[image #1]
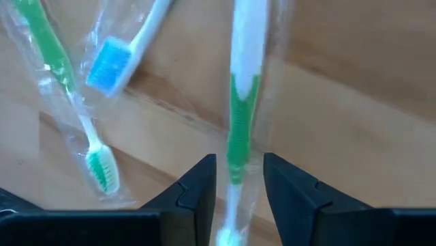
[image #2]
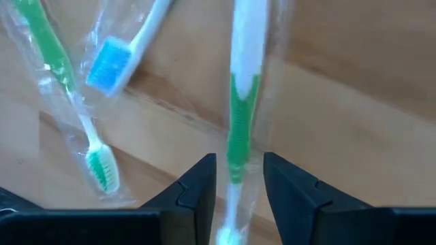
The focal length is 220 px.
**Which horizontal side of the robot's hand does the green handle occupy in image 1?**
left

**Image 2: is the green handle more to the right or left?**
left

